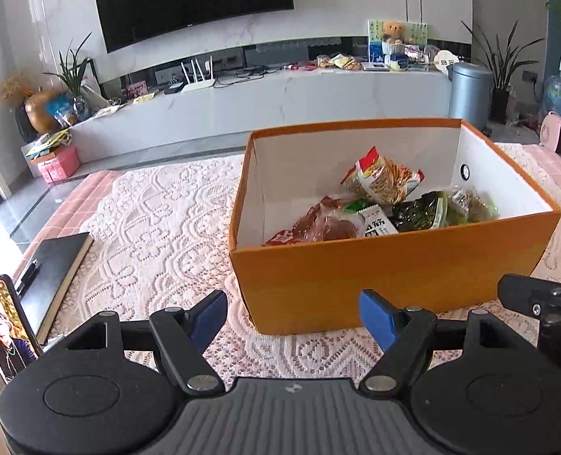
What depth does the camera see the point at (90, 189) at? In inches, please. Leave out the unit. 22.3
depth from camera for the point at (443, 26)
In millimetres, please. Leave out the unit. 1389
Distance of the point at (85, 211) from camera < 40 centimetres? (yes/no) no
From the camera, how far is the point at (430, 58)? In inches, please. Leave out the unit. 56.7
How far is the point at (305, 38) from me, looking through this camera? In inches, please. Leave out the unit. 60.6
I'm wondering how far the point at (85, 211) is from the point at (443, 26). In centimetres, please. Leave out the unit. 207.6
